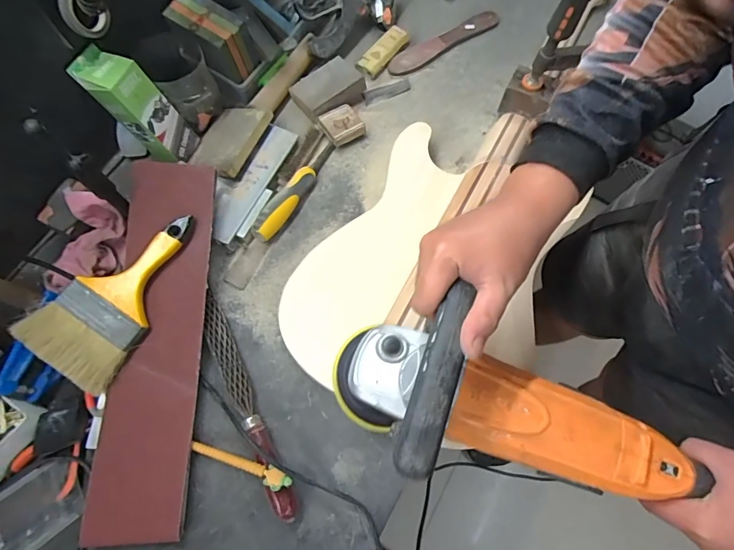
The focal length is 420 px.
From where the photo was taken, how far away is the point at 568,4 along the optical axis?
0.489 metres

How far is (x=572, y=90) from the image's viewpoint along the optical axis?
362mm

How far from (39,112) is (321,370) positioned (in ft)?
1.464

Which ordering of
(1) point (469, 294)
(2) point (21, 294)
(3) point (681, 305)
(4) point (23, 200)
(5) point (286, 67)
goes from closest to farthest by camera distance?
(1) point (469, 294), (3) point (681, 305), (2) point (21, 294), (4) point (23, 200), (5) point (286, 67)

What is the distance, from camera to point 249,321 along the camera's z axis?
1.810ft

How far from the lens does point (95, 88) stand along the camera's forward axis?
503 mm

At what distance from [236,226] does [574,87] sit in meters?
0.428

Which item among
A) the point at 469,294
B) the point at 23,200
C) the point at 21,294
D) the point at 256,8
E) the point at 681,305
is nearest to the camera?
the point at 469,294

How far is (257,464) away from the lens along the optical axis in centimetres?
46.4

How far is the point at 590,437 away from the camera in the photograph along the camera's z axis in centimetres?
35.6

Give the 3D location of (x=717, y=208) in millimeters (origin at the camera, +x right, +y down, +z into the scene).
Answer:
(266, -50, 316)

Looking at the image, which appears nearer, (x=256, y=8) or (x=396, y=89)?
(x=256, y=8)

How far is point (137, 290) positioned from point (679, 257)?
1.856ft

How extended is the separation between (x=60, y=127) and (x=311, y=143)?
0.318m

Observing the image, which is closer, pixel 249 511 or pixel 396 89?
pixel 249 511

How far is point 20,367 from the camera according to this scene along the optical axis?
473 millimetres

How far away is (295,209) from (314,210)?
30mm

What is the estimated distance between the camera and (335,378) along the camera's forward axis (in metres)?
0.484

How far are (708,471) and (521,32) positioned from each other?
2.339 ft

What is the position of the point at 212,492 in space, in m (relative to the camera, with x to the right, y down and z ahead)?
(-0.179, 0.252, 0.480)

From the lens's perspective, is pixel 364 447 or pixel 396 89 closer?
pixel 364 447

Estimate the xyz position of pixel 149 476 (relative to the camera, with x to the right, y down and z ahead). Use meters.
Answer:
(-0.249, 0.231, 0.476)

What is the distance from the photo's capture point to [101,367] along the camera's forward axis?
470 mm
